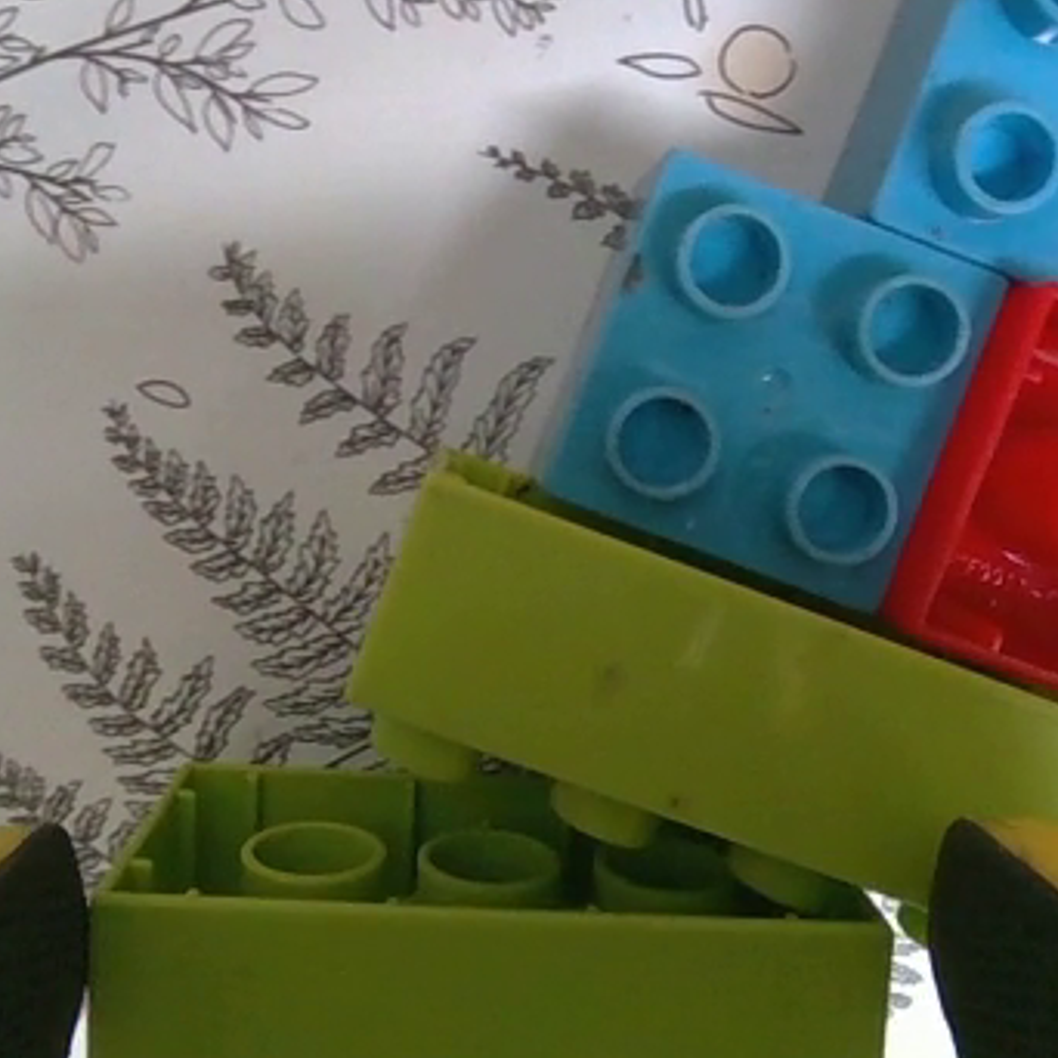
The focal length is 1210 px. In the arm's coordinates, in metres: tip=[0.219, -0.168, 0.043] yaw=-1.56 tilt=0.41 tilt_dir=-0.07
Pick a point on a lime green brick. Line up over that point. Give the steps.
Lime green brick: at (477, 1022)
Where the gripper would land: (508, 865)
Offset right in the picture ≈ -0.003 m
Offset up in the picture ≈ -0.011 m
Picture right, in the arm's axes = (cos(yaw), sin(yaw)) = (cos(-1.56), sin(-1.56)) = (0.011, -1.000)
Picture up, in the arm's axes = (-sin(yaw), cos(yaw)) = (1.000, 0.011)
Move = offset right × picture right + offset up × picture up = -0.003 × (0.011, -1.000) + (-0.011) × (1.000, 0.011) = (-0.011, 0.003) m
Target = tip + move = (0.219, -0.168) + (-0.011, 0.003) = (0.208, -0.165) m
Distance to move = √((-0.011)² + 0.003²) = 0.011 m
Lined up before the move (within 0.02 m)? 0.011 < 0.02, so yes
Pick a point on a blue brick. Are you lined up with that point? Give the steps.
Blue brick: at (787, 388)
Where the gripper would land: (508, 865)
Offset right in the picture ≈ 0.023 m
Offset up in the picture ≈ 0.038 m
Picture right, in the arm's axes = (cos(yaw), sin(yaw)) = (cos(-1.56), sin(-1.56)) = (0.011, -1.000)
Picture up, in the arm's axes = (-sin(yaw), cos(yaw)) = (1.000, 0.011)
Move = offset right × picture right + offset up × picture up = 0.023 × (0.011, -1.000) + 0.038 × (1.000, 0.011) = (0.038, -0.023) m
Target = tip + move = (0.219, -0.168) + (0.038, -0.023) = (0.257, -0.191) m
Distance to move = √(0.038² + (-0.023)²) = 0.044 m
Lined up (within 0.02 m)? 0.044 ≥ 0.02, so no
